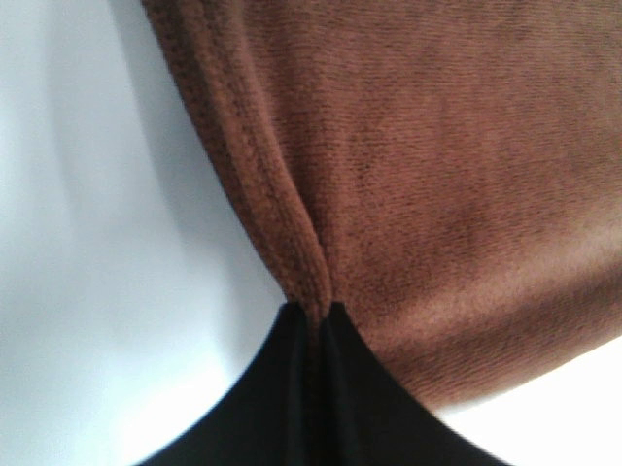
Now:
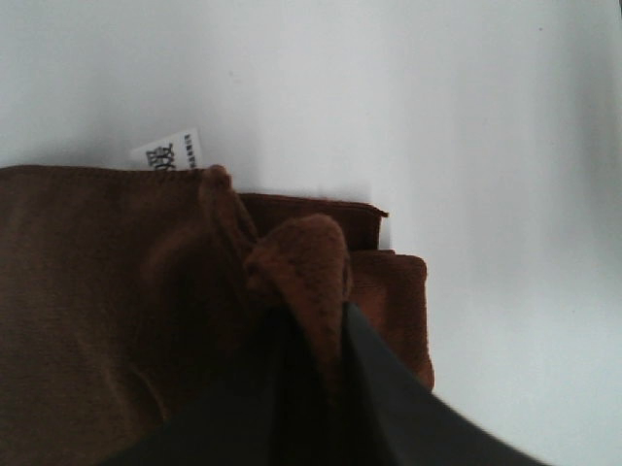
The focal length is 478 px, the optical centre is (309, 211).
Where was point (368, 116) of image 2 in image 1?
out of view
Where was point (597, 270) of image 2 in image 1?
out of view
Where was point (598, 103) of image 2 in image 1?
out of view
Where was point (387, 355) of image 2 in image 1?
on the gripper
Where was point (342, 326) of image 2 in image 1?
on the gripper
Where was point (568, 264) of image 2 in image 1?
out of view
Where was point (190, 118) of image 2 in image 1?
out of view
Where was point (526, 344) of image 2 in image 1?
out of view
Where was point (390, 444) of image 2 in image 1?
on the gripper
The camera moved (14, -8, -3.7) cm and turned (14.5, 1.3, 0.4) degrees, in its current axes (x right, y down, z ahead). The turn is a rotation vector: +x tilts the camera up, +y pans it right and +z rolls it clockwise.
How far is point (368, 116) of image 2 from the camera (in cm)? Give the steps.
Same point in image 1: out of view, so can't triangulate
Depth by eye ≈ 26.9 cm
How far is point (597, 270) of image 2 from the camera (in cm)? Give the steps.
Same point in image 1: out of view, so can't triangulate
Depth by eye ≈ 36.1 cm
